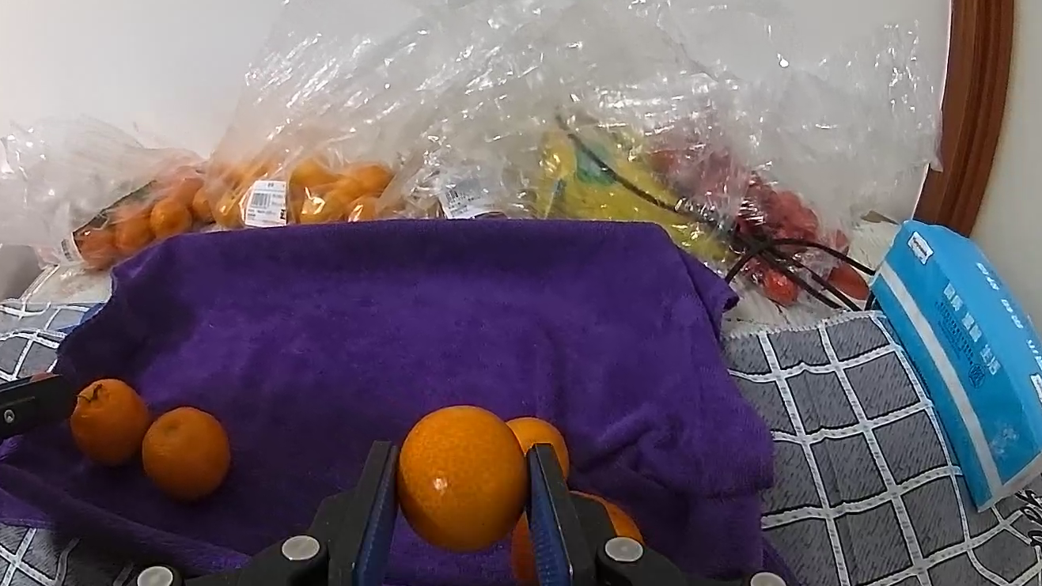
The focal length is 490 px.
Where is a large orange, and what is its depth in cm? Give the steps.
Location: (463, 471)
Opposite edges: (398, 478), (527, 478)
Span in the image = 527 - 398 = 129 px
Physical span ~ 2.9 cm
Distance from the camera = focal length * physical span / span in the image = 490 * 2.9 / 129 = 11.0 cm
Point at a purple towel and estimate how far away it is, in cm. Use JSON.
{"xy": [318, 339], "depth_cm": 25.3}
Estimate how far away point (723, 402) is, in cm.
15.7
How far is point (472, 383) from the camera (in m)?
0.221
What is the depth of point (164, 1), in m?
0.311
